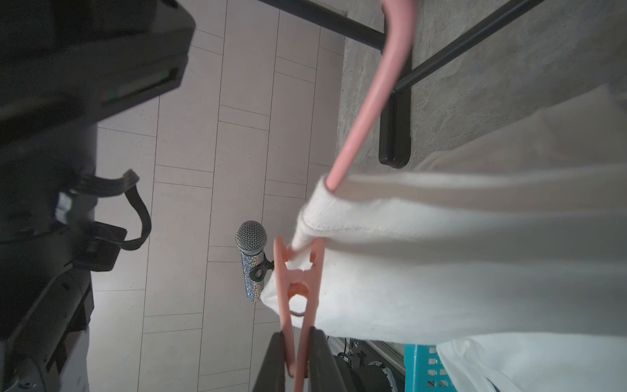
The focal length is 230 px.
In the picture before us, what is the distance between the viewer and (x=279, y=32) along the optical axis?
0.64 metres

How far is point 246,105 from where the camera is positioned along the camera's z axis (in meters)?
0.61

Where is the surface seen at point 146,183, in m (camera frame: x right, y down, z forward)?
(-0.392, -0.026, 0.514)

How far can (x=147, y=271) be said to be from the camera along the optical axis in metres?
0.51

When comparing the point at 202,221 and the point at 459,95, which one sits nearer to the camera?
the point at 459,95

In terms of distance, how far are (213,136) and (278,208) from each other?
0.804 feet

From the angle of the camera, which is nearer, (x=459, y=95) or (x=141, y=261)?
(x=459, y=95)

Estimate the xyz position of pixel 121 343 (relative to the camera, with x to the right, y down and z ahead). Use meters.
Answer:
(-0.447, 0.318, 0.488)

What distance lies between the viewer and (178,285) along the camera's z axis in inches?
21.28

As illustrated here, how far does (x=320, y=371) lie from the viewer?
0.221 ft

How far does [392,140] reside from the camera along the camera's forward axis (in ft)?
1.32

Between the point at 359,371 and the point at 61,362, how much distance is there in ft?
1.23

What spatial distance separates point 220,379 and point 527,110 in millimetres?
792

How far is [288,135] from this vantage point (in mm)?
659

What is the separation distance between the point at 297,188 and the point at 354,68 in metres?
0.32

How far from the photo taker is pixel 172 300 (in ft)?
1.75

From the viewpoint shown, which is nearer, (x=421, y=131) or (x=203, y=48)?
(x=421, y=131)

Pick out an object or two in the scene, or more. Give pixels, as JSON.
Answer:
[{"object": "pink hanger", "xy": [369, 96]}, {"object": "salmon clothespin", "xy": [298, 276]}]
